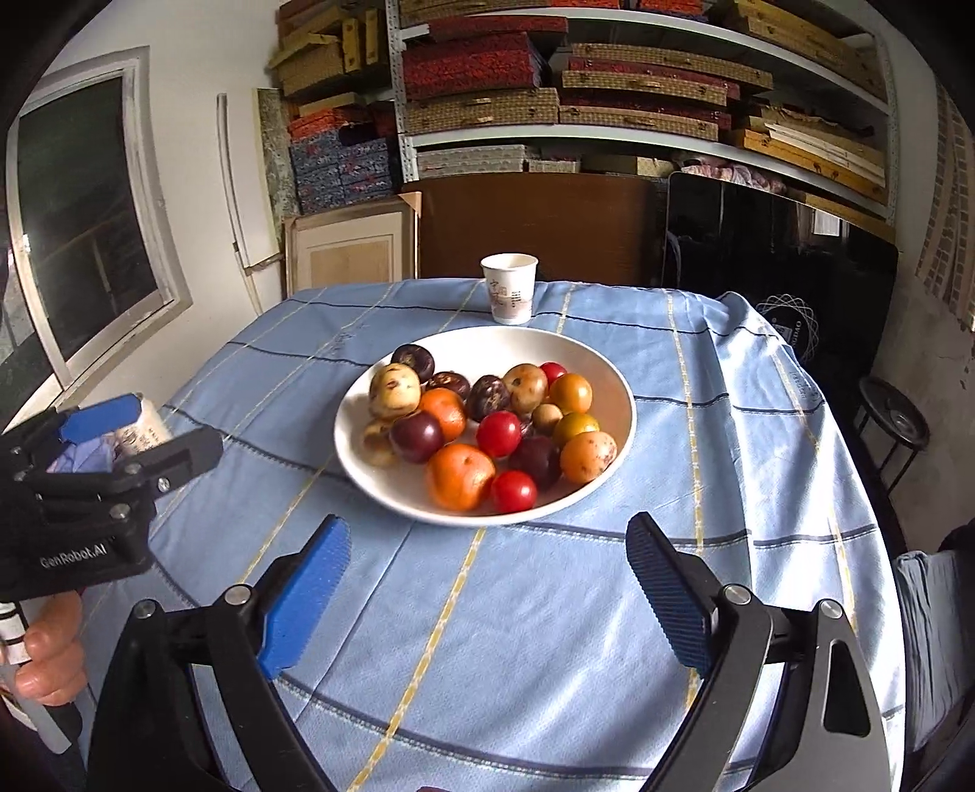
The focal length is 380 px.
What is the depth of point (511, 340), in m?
0.408
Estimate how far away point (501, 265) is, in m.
0.488
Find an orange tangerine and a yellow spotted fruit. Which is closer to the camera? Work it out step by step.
Orange tangerine: pixel (459, 476), depth: about 24.1 cm
Yellow spotted fruit: pixel (395, 388), depth: about 27.3 cm
Depths: 24.1 < 27.3
Closer: orange tangerine
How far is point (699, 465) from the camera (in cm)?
28.3
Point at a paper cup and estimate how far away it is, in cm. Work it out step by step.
Position in the image: (510, 287)
Endpoints: (487, 289), (534, 289)
Apparent size = 534 - 487 = 47 px
Actual size: about 6.2 cm
Distance from the camera = focal length * actual size / apparent size = 380 * 6.2 / 47 = 50.1 cm
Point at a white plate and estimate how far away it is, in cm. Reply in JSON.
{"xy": [488, 348], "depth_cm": 40.9}
